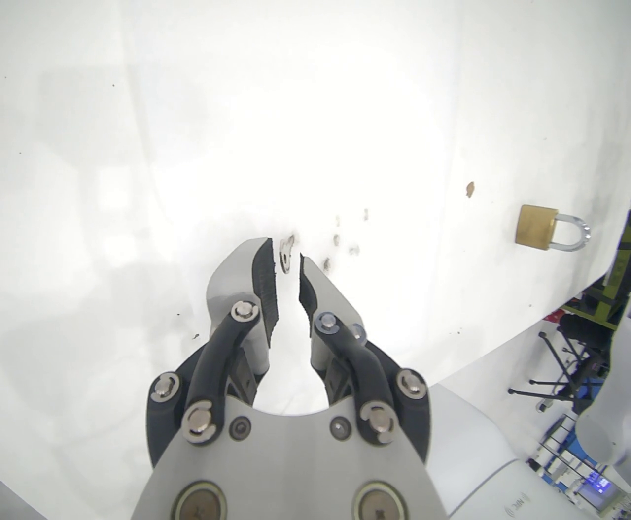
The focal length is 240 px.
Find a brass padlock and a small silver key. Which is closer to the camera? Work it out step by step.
Brass padlock: at (537, 227), depth ≈ 23.7 cm
Small silver key: at (286, 253), depth ≈ 15.5 cm
Comparison: 15.5 < 23.7
Answer: small silver key
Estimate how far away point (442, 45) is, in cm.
15.1
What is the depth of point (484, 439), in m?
0.323
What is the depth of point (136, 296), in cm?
13.3
